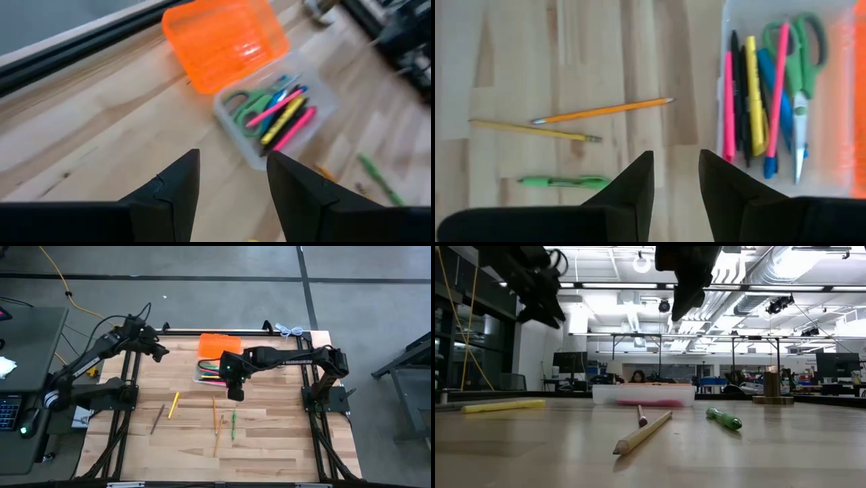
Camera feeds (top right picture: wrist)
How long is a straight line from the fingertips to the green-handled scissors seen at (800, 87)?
20.6 cm.

